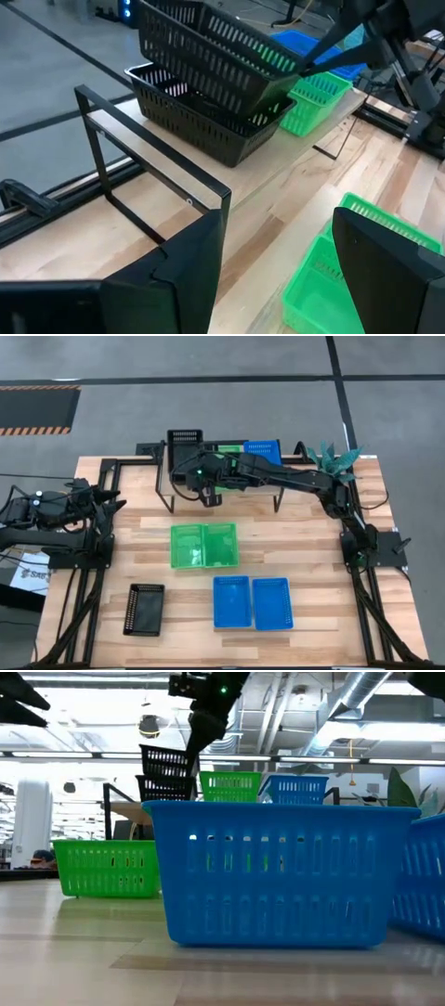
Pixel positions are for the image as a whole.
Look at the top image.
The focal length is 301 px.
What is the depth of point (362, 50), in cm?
27.3
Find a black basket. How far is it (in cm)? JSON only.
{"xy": [194, 118], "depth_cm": 29.2}
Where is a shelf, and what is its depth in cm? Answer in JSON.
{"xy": [261, 162], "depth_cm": 33.0}
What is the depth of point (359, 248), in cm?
8.4
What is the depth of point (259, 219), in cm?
46.4
